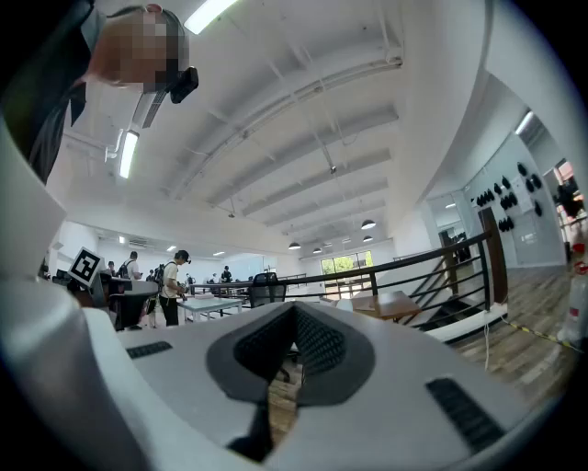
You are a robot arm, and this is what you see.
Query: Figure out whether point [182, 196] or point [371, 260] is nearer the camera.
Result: Should be point [182, 196].
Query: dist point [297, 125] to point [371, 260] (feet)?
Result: The distance is about 20.7 feet.
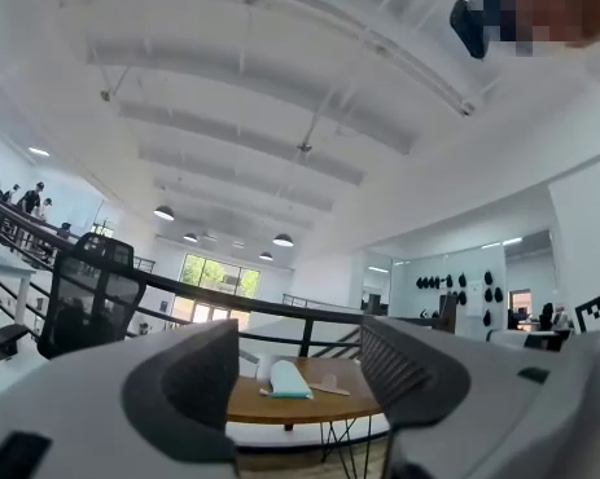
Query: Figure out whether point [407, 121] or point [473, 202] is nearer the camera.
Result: Should be point [473, 202].
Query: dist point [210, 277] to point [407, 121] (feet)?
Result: The distance is about 22.1 feet.
